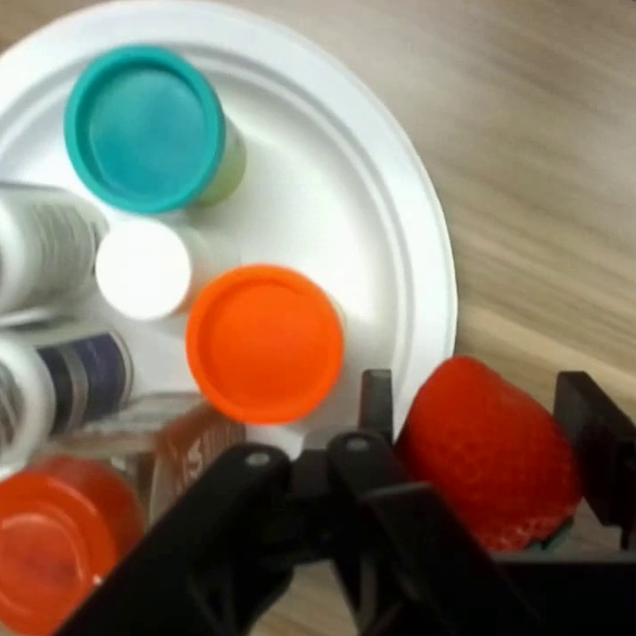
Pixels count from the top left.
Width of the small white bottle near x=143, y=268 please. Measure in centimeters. Around 3.5 centimeters.
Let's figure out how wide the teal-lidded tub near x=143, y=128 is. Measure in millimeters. Around 51 millimeters.
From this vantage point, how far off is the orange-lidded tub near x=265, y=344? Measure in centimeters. Around 20.7 centimeters.
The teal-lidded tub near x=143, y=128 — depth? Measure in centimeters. Around 20.5 centimeters.
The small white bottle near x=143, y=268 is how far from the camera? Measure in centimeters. Around 20.5 centimeters.
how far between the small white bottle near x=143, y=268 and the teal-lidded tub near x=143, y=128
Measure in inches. Around 1.7 inches.
